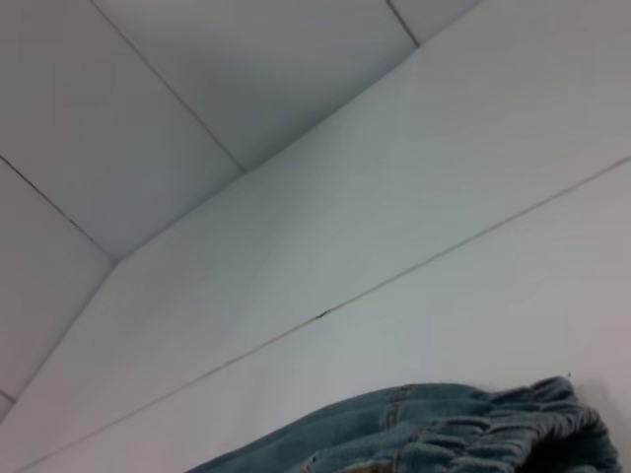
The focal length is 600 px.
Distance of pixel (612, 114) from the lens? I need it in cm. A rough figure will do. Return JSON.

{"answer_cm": 45}

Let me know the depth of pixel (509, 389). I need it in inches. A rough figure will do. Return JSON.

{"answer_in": 12}

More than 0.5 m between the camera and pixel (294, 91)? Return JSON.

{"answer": true}

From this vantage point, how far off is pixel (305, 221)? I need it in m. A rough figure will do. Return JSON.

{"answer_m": 0.72}

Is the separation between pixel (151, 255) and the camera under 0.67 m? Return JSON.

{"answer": false}

